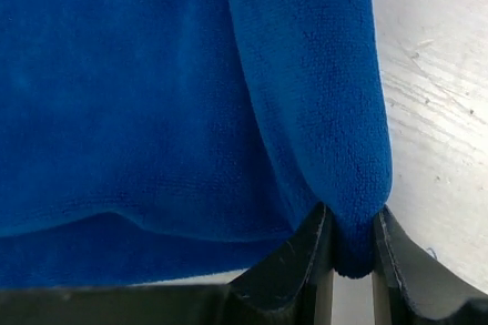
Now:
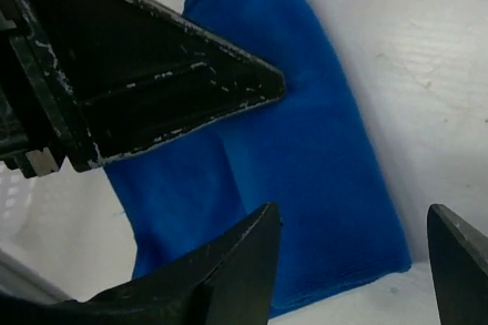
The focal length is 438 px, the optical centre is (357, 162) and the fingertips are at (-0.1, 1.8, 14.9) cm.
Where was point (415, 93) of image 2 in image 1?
[398, 61]
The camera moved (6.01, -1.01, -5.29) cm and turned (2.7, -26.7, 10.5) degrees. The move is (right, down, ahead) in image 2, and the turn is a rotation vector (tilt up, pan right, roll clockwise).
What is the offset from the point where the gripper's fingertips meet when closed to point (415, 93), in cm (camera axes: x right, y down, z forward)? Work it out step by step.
Same point in image 1: (398, 61)
Lens distortion: small
With the camera's turn undone = (398, 61) rotated by (-2.7, 26.7, -10.5) degrees = (606, 41)
Parallax in x = 606 - 415 = 191 px
Pixels from centre = 606 - 357 = 249 px
Depth = (focal length · move right - pixels from centre · move ahead) / parallax = (438 · 6.01 - 249 · (-5.29)) / 191 = (2632.38 - (-1317.21)) / 191 = 3949.59 / 191 = 20.7 cm
Right of the camera = (x - centre x) · depth / focal length = (415 - 357) · 20.7 / 438 = 2.7 cm
Down from the camera = (y - centre y) · depth / focal length = (93 - 162) · 20.7 / 438 = -3.3 cm
From the fingertips = (right, down, depth) - fingertips = (2.7, -3.3, 20.7) - (-0.1, 1.8, 14.9) = (2.8, -5.1, 5.8) cm
Would the fingertips close on that exact spot? no
